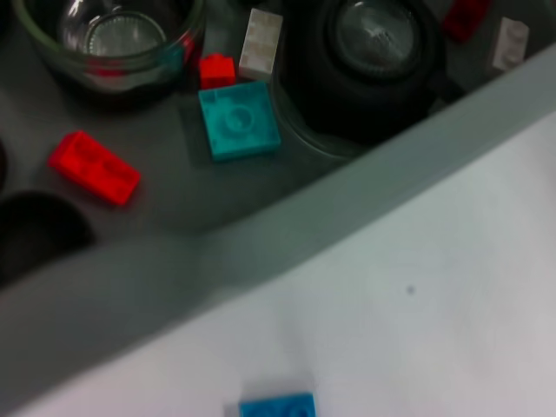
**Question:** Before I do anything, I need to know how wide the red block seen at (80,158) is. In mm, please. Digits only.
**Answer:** 18

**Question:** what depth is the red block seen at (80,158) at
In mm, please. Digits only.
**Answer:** 223

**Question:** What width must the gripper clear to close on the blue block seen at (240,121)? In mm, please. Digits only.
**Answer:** 31

